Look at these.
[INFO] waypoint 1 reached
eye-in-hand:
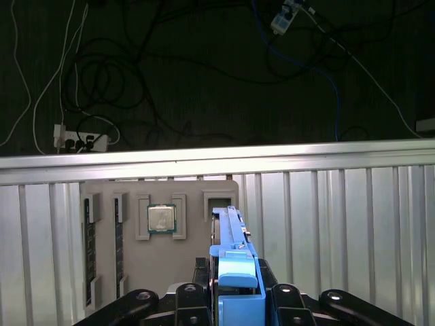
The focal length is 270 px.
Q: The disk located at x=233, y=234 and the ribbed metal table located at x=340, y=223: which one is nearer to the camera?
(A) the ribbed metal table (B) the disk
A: B
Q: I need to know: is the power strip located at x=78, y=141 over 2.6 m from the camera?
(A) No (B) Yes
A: A
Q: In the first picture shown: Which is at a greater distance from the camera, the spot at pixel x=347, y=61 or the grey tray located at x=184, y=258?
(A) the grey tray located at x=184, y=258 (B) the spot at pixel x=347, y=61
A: B
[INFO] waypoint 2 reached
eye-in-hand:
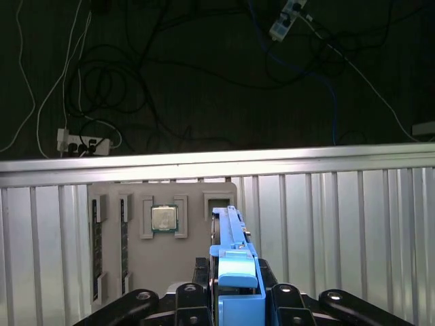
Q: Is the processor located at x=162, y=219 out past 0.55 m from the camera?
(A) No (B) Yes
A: A
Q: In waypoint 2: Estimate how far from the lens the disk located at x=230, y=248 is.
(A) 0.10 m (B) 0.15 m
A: B
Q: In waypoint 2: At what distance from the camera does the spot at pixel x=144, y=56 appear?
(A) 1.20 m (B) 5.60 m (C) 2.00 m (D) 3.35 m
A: A
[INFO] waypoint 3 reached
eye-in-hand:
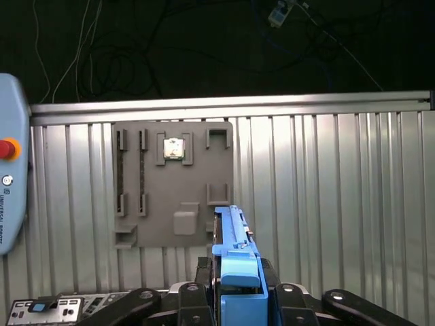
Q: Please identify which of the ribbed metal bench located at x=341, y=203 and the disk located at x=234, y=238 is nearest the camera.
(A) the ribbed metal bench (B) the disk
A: B
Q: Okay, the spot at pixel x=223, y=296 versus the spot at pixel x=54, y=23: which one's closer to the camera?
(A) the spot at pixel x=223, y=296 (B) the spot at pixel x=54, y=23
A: A
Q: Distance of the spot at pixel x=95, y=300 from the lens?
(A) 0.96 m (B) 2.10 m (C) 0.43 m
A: C
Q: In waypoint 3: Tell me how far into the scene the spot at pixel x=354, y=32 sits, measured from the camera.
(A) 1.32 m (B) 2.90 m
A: A
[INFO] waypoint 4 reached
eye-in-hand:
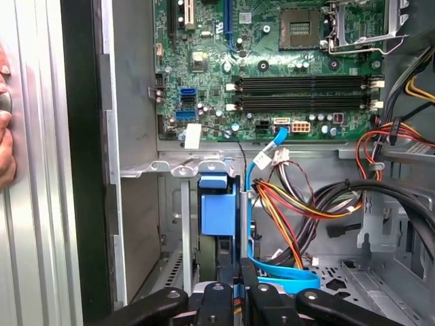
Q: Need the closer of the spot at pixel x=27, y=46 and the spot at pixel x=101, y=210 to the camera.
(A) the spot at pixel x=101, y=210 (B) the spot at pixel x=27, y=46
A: A
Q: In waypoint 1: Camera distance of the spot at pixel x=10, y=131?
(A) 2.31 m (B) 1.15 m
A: B
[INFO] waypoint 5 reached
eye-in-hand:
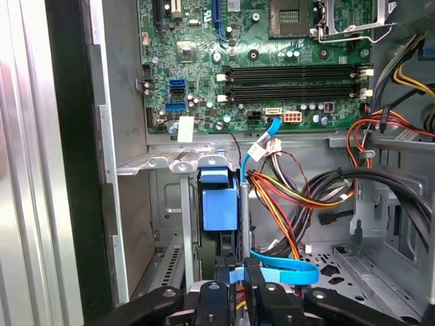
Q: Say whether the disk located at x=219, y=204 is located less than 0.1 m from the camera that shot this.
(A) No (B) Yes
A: A
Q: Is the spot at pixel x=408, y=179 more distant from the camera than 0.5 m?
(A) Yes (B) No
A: B
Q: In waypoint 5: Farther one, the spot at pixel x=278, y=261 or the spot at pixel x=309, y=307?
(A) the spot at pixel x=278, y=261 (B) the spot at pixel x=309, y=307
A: A
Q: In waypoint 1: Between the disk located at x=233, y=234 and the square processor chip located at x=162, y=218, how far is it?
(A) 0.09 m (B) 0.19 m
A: B
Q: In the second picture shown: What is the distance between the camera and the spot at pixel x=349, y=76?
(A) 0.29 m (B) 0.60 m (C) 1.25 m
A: C
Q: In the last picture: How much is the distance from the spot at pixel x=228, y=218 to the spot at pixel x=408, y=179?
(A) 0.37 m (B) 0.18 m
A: B
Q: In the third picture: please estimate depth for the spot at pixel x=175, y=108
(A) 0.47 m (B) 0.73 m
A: A
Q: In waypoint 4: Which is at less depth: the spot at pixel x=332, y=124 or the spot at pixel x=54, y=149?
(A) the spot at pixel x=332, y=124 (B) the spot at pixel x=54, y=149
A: A
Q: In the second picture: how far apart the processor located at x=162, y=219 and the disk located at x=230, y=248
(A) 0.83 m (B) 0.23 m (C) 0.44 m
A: B
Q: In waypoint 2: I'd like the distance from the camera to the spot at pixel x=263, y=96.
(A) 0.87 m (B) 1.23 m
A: B
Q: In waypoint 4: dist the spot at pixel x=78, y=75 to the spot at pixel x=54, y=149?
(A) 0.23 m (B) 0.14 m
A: A
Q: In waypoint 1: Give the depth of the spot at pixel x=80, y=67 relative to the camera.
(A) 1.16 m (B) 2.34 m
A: A
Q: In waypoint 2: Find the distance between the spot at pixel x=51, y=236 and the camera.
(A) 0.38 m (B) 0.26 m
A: A
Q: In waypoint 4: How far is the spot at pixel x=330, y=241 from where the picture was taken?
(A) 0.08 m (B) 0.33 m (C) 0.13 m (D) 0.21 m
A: B
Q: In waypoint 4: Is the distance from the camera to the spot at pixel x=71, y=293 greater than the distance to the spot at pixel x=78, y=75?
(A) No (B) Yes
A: B
